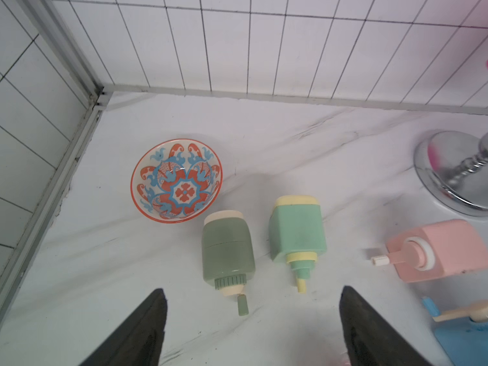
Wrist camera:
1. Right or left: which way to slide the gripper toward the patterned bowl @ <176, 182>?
Left
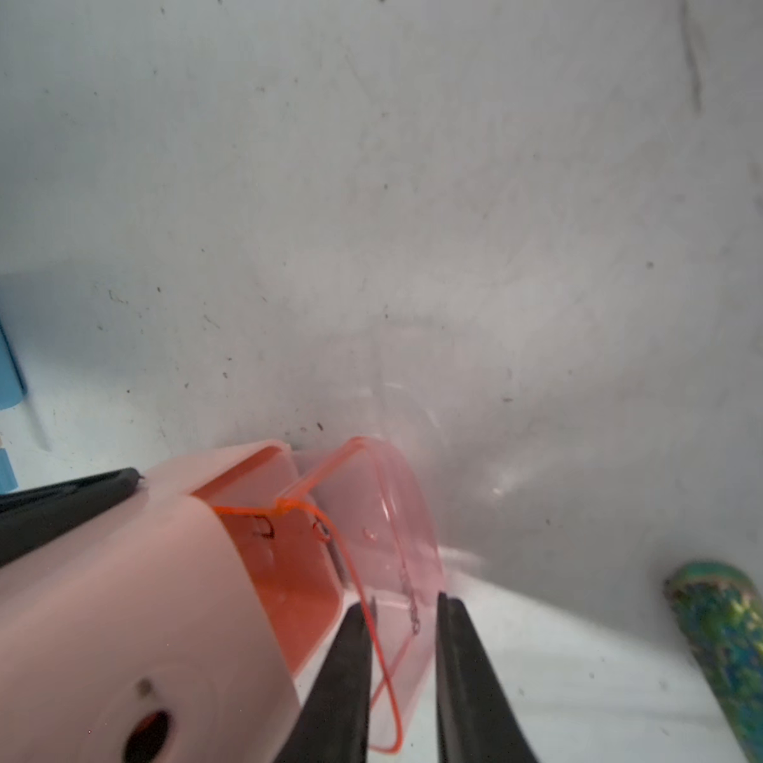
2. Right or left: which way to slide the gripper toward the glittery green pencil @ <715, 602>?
Right
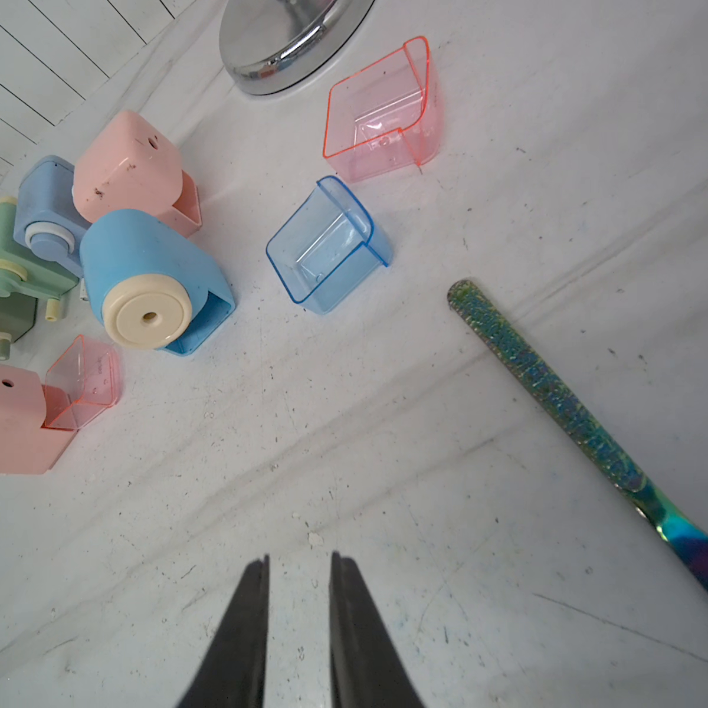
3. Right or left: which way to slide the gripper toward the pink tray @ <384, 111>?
Right
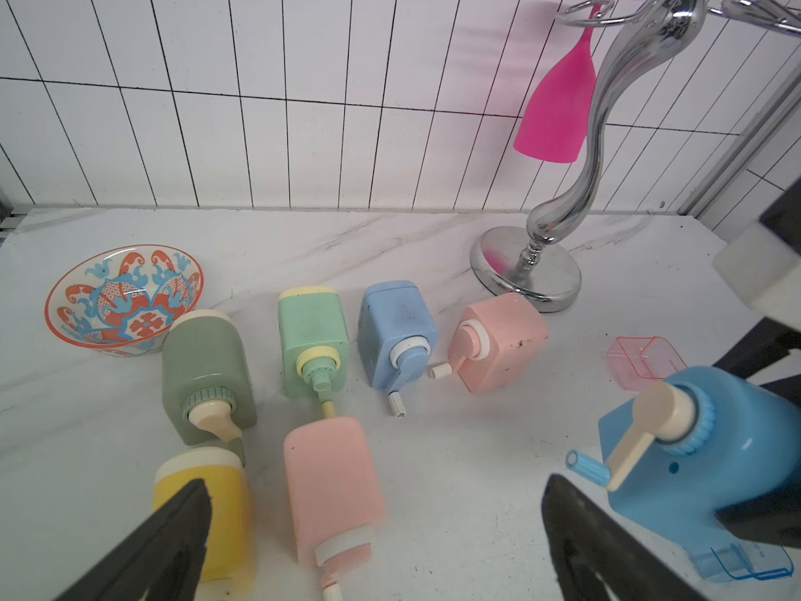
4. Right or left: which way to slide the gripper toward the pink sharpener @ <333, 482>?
Left
